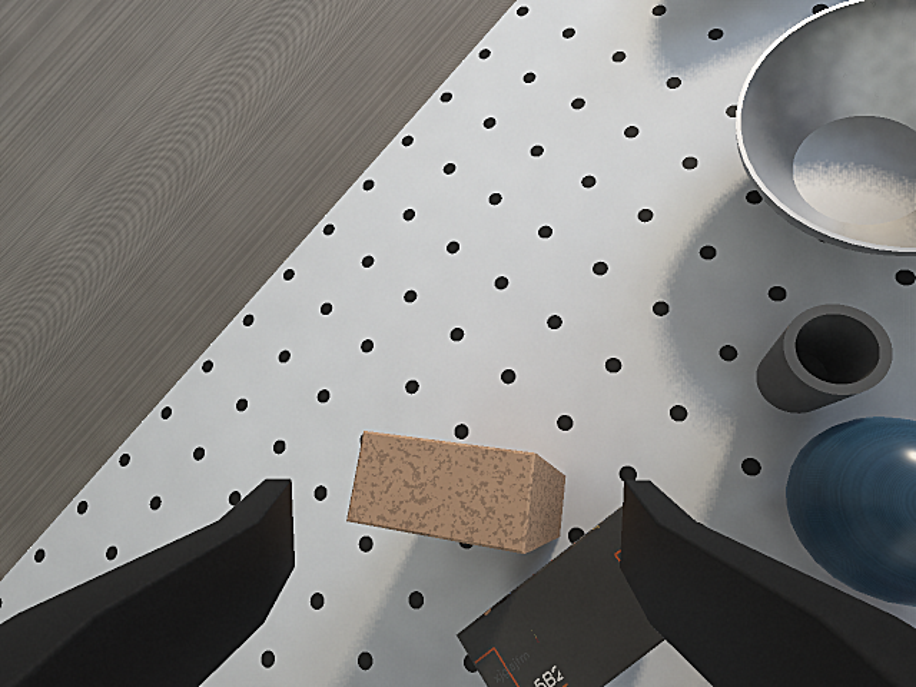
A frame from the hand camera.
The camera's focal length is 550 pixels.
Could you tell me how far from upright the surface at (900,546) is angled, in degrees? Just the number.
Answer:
60
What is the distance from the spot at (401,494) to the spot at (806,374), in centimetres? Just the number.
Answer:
15.7
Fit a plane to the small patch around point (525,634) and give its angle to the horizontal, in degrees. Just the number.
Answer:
0
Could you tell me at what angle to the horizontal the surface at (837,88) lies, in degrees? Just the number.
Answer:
42
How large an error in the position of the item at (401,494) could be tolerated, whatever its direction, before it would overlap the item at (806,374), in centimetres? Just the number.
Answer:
9.7
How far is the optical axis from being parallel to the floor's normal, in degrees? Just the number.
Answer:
23
